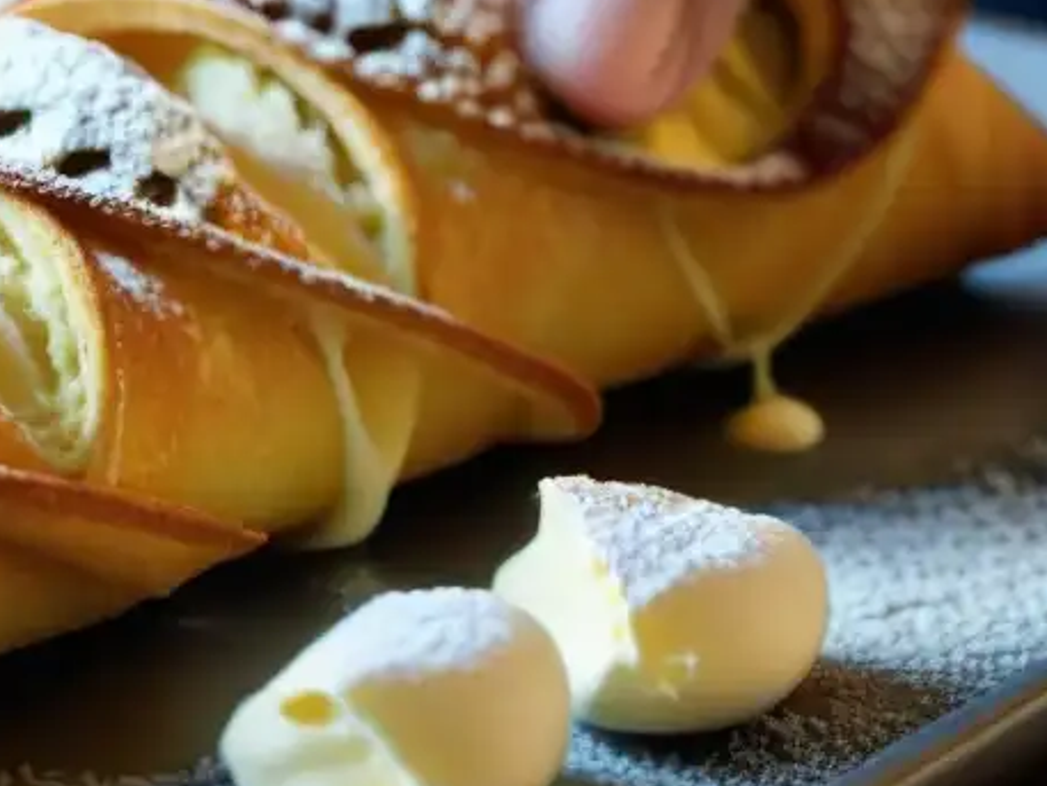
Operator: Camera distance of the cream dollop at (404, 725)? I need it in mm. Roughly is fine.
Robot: Roughly 454 mm from the viewpoint.
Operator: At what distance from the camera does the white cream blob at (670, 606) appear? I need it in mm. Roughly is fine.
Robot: 475 mm, roughly.
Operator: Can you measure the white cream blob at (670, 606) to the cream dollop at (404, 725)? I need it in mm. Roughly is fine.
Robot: roughly 34 mm
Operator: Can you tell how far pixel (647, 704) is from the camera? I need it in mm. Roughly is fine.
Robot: Depth: 478 mm.
